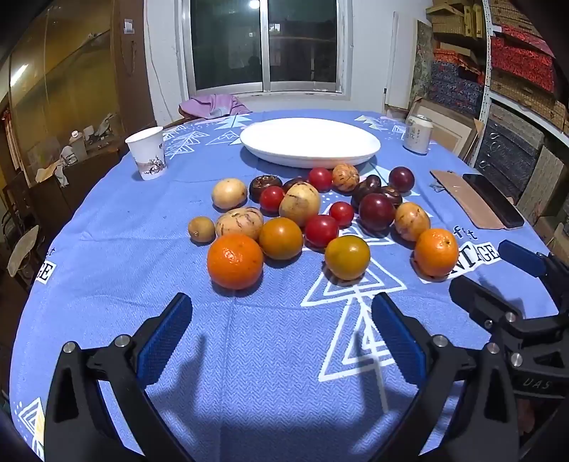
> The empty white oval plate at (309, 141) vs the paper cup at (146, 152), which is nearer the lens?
The paper cup.
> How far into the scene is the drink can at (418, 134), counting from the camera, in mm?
Approximately 385 mm.
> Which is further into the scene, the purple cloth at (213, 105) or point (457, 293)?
The purple cloth at (213, 105).
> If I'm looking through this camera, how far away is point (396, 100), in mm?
Approximately 1269 mm.
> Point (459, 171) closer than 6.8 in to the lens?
Nope.
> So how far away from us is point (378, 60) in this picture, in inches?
Approximately 42.3 in.
